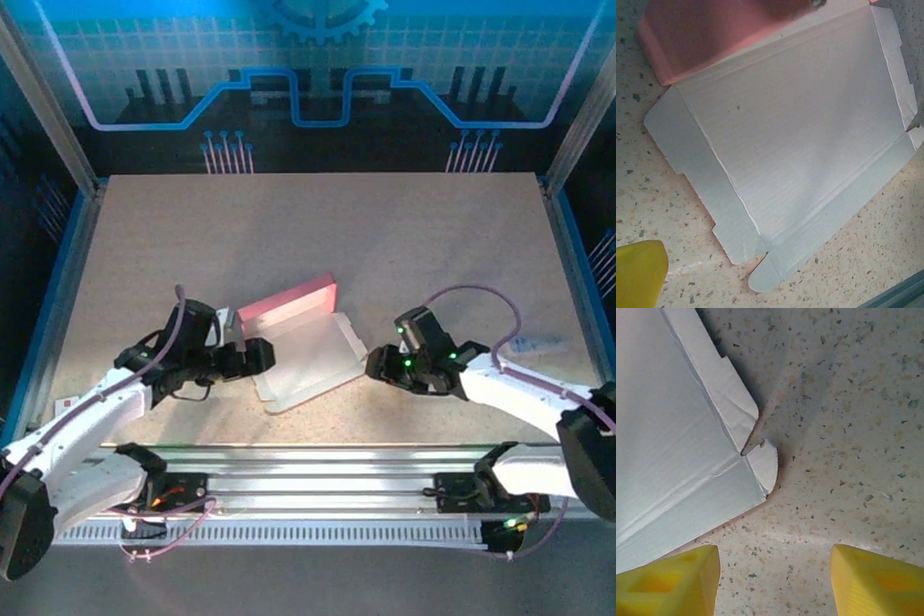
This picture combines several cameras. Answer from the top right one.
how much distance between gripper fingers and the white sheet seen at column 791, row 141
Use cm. 11.4
